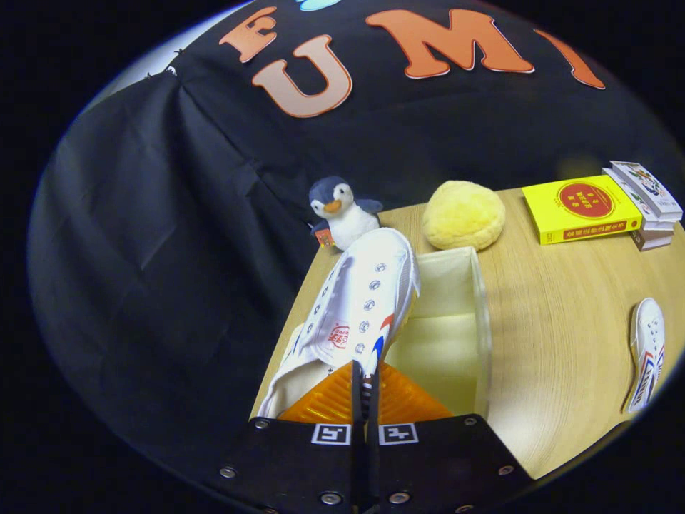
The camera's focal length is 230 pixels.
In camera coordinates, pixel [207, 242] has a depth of 75.8 centimeters.
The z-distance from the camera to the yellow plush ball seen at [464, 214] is 35.8 centimeters.
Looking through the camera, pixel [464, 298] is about 29.3 centimeters away.
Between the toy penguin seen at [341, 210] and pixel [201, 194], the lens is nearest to the toy penguin seen at [341, 210].
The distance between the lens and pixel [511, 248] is 37.1 centimeters.
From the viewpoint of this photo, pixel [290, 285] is 97.9 centimeters away.
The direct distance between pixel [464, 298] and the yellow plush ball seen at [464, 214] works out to 16.9 centimeters.
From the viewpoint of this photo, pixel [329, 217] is 51.9 centimeters away.
